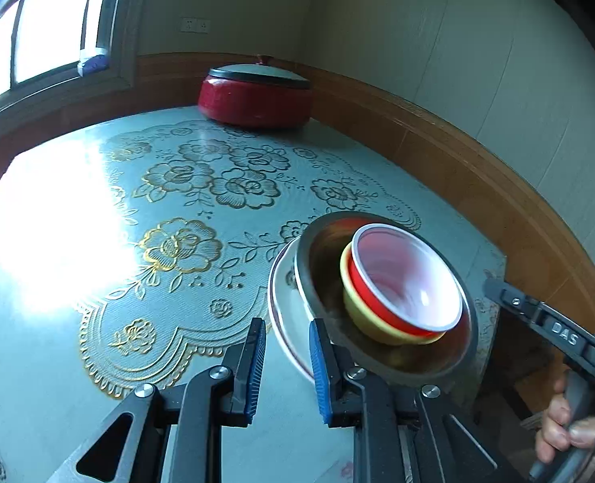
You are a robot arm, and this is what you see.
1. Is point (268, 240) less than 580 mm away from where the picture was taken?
Yes
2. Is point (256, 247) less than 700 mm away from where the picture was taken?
Yes
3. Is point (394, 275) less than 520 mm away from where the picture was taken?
Yes
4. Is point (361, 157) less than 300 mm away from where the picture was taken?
No
